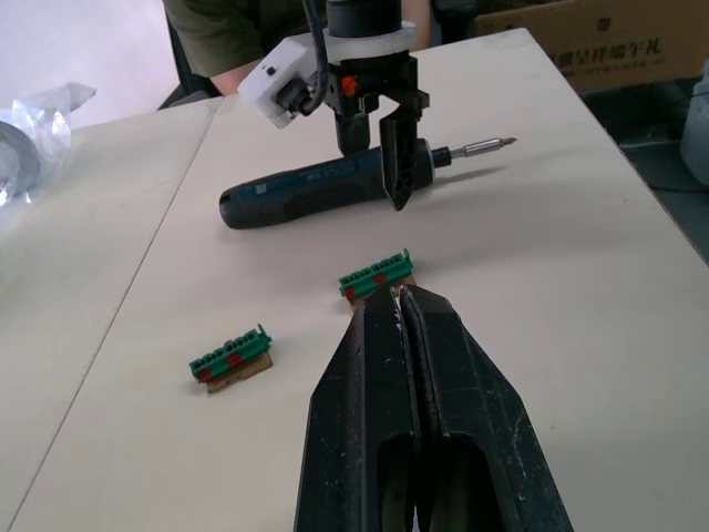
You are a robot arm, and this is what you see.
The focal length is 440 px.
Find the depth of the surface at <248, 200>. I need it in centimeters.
Its depth is about 34.1 centimeters.
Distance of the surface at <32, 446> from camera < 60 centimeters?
Yes.
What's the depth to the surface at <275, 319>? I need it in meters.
Around 0.289 meters.
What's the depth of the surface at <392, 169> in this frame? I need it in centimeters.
About 28.6 centimeters.
